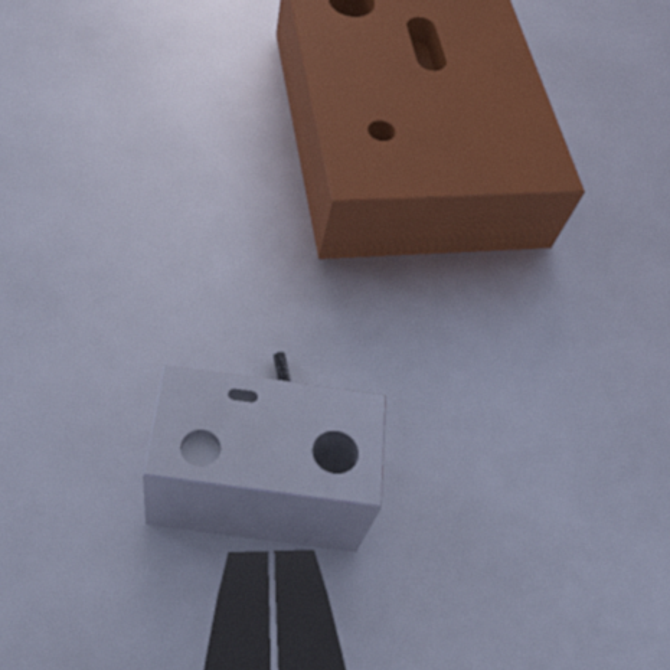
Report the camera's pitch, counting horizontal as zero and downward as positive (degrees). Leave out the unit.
57
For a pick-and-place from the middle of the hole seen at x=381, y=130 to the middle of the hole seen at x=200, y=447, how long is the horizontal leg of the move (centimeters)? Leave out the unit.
16
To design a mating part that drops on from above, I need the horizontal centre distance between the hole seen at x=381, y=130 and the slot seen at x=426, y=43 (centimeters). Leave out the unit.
6
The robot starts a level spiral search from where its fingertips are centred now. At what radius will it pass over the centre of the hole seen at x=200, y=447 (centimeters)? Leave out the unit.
7
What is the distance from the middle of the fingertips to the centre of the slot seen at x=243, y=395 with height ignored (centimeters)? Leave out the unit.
9
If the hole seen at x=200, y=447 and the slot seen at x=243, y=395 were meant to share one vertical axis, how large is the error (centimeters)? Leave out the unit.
2
